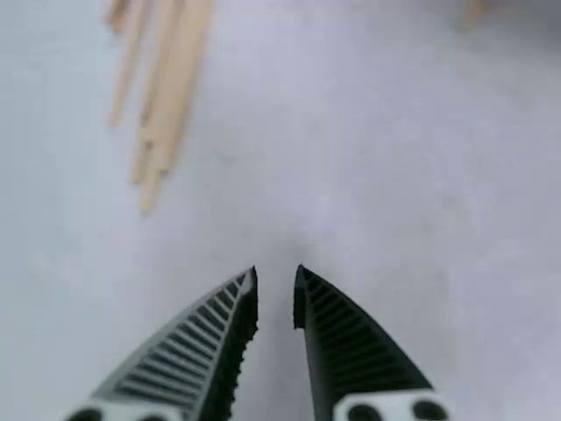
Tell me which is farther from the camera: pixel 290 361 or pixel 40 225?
pixel 40 225

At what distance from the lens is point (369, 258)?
14.0 centimetres

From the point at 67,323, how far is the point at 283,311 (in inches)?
5.22

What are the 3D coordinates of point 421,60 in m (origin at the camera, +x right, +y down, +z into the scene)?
(0.048, -0.053, 0.137)

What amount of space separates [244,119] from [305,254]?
64 millimetres

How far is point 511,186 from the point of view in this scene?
0.122 metres

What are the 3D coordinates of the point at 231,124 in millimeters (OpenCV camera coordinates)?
(-22, -39, 173)

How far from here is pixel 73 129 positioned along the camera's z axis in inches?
8.68

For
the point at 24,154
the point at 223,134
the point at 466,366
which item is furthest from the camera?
the point at 24,154

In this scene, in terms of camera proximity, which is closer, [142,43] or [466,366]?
[466,366]

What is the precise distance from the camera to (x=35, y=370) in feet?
0.729

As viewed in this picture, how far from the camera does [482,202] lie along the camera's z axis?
0.410ft

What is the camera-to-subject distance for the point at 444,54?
0.439ft

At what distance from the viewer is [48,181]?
22.9 centimetres

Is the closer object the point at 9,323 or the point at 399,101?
the point at 399,101

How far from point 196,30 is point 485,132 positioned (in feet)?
0.437

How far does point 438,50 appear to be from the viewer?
5.30 inches

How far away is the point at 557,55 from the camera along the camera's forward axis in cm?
11.8

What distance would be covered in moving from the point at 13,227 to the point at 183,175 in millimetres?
135

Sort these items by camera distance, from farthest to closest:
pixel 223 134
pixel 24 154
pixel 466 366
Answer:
1. pixel 24 154
2. pixel 223 134
3. pixel 466 366

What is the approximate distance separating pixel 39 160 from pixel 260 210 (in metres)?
0.154

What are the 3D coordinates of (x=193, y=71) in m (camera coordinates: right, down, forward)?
(-0.041, -0.065, 0.184)

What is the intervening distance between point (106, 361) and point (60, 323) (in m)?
0.042
